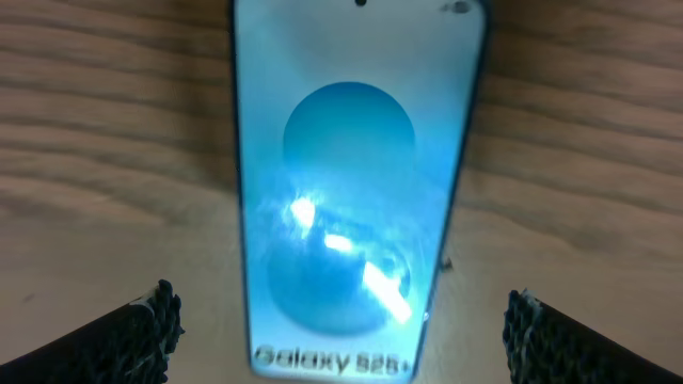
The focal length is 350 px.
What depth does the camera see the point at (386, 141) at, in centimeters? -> It's about 11.2 centimetres away.
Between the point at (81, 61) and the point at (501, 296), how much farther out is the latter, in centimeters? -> by 3.6 centimetres
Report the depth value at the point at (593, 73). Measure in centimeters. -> Estimated at 11.3 centimetres.
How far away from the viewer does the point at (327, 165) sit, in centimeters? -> Close to 11.5 centimetres.
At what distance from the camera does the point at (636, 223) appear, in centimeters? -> About 13.4 centimetres.
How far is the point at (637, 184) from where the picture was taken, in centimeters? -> Close to 12.8 centimetres.
